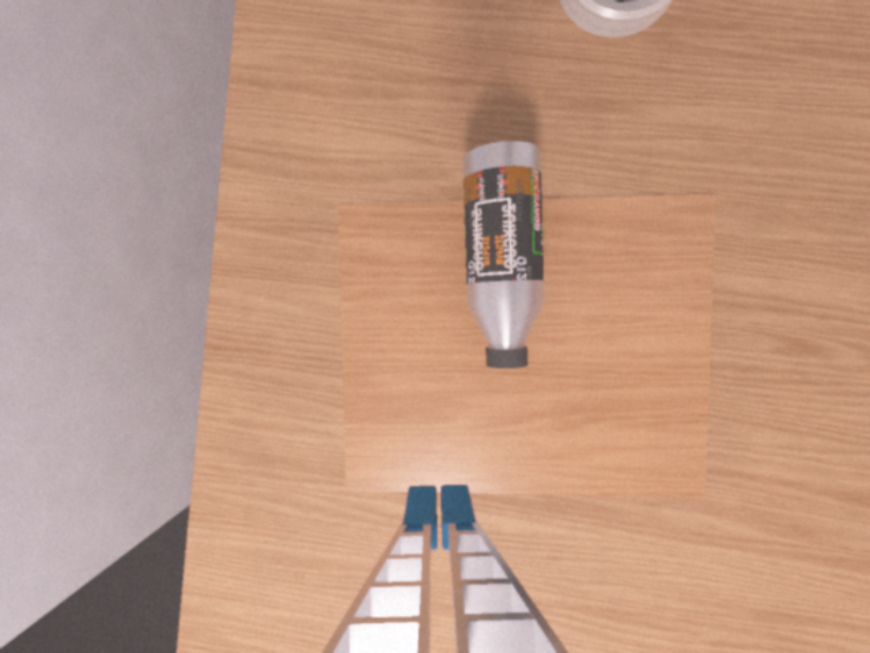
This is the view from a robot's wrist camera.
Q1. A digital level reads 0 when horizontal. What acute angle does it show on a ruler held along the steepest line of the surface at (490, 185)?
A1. Approx. 23°

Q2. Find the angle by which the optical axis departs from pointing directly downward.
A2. Approx. 5°

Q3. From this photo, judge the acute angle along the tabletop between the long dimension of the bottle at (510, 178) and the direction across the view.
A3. Approx. 88°

